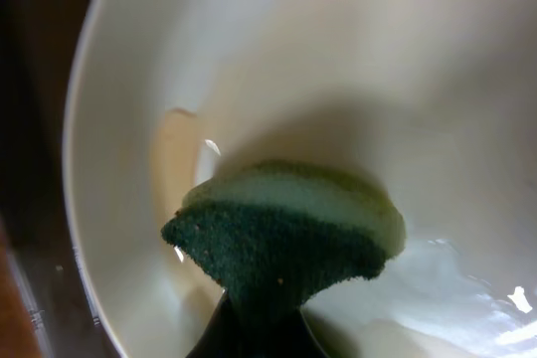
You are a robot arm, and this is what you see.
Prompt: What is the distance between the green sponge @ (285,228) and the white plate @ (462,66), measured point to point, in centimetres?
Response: 5.1 centimetres

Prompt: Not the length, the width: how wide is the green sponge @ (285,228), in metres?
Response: 0.047 metres

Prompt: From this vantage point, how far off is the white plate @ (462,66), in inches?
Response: 2.7 inches

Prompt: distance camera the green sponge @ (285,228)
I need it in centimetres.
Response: 7.0 centimetres

